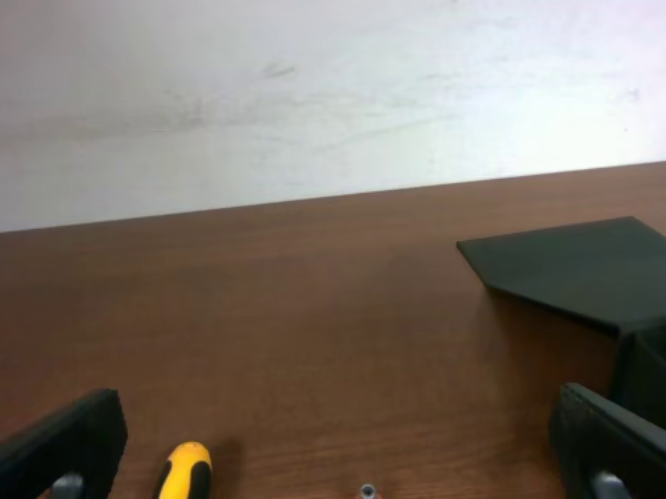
Lining the jaws up with the yellow-handled screwdriver requires a translation of 8.1 cm to the left and 14.1 cm down.
The yellow-handled screwdriver lies ahead of the gripper tips, along the gripper axis, by 8.9 cm.
